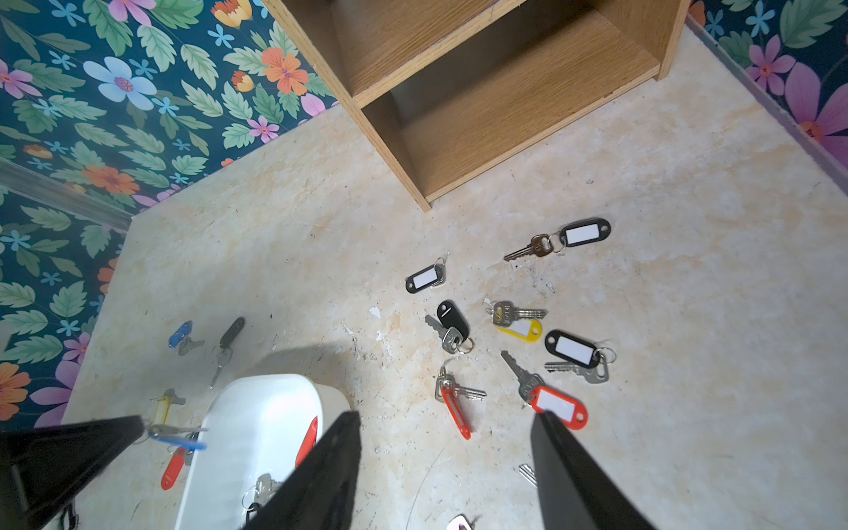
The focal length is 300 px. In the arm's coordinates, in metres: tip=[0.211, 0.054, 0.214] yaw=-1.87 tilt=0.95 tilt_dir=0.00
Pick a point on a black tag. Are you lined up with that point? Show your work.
Black tag: at (572, 348)
Going straight down, the gripper lands at: (526, 414)
Offset right in the image ≈ 0.048 m
Offset up in the image ≈ 0.052 m
Image right, in the arm's axes = (cos(yaw), sin(yaw)) = (cos(-1.87), sin(-1.87)) = (-0.295, -0.956)
Image up, in the arm's axes = (-sin(yaw), cos(yaw)) = (0.956, -0.295)
Move = offset right * image right + offset up * image up = 0.048 * (-0.295, -0.956) + 0.052 * (0.956, -0.295) = (0.036, -0.061) m
Target = tip + move = (0.211, 0.054) + (0.036, -0.061) = (0.247, -0.007) m
Length of the move = sqrt(0.036^2 + (-0.061)^2) = 0.071 m
Lined up (within 0.02 m)? 0.071 >= 0.02, so no
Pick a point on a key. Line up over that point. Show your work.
Key: at (508, 313)
Going straight down, the gripper lands at: (526, 414)
Offset right in the image ≈ -0.007 m
Offset up in the image ≈ 0.088 m
Image right, in the arm's axes = (cos(yaw), sin(yaw)) = (cos(-1.87), sin(-1.87)) = (-0.295, -0.956)
Image up, in the arm's axes = (-sin(yaw), cos(yaw)) = (0.956, -0.295)
Move = offset right * image right + offset up * image up = -0.007 * (-0.295, -0.956) + 0.088 * (0.956, -0.295) = (0.086, -0.019) m
Target = tip + move = (0.211, 0.054) + (0.086, -0.019) = (0.297, 0.035) m
Length of the move = sqrt(0.086^2 + (-0.019)^2) = 0.088 m
Lined up to begin with (within 0.02 m)? 0.088 >= 0.02, so no
